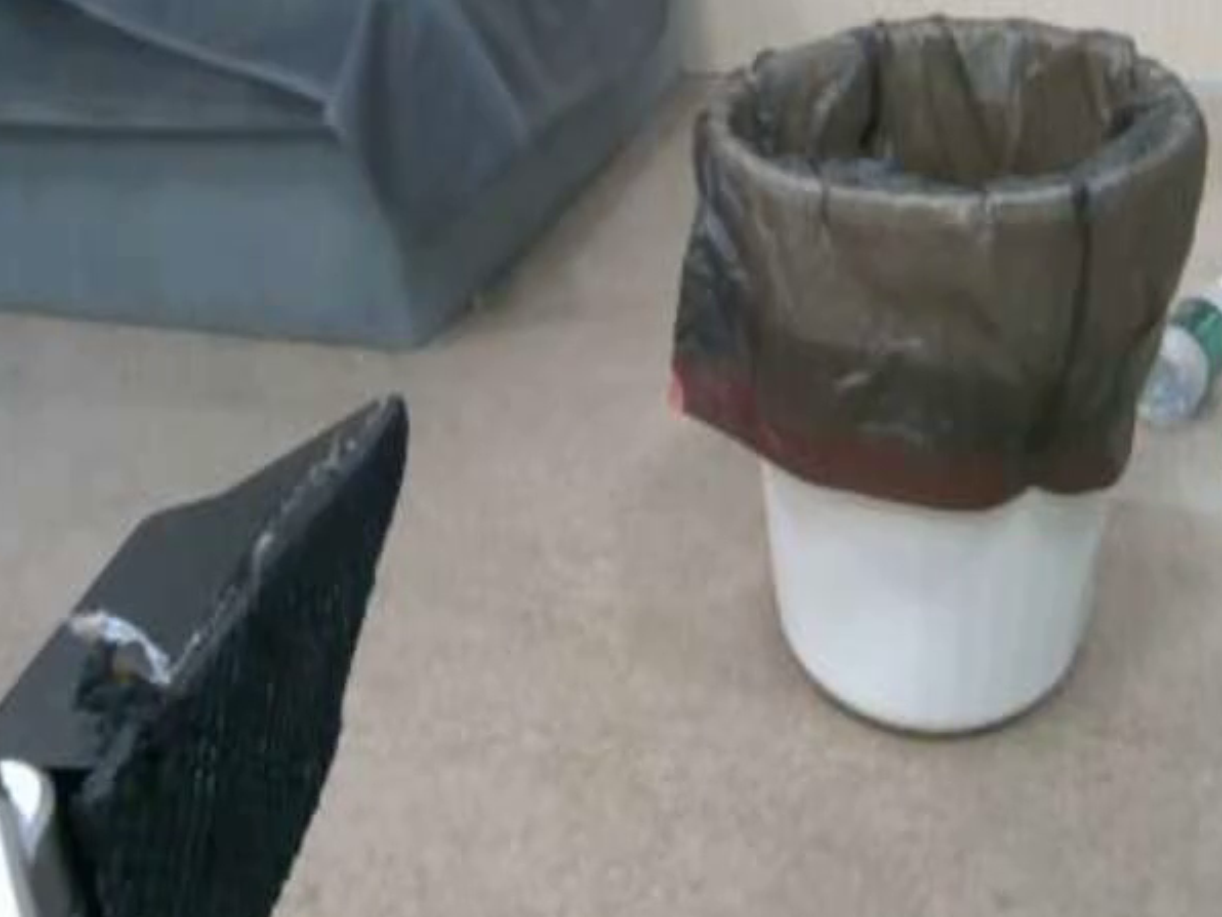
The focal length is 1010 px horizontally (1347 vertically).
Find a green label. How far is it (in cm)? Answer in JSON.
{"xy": [1210, 316], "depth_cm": 79.5}
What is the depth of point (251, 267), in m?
1.015
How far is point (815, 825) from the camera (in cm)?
54.2
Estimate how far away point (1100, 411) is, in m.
0.487
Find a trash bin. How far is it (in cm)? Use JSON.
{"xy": [950, 208], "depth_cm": 43.4}
